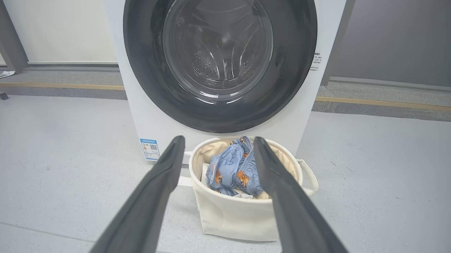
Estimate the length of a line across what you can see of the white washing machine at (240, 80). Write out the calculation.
Actual size ≈ 59.5 cm
Edges: (123, 80), (321, 80)
Size in the image = 321 - 123 = 198 px
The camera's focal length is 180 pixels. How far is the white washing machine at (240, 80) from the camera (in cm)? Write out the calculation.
Distance = focal length * actual size / size in the image = 180 * 59.5 / 198 = 54.1 cm
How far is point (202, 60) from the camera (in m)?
0.52
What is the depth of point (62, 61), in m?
1.47
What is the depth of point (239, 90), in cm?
53.2
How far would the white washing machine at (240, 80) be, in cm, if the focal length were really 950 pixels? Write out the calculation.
Distance = focal length * actual size / size in the image = 950 * 59.5 / 198 = 285.5 cm
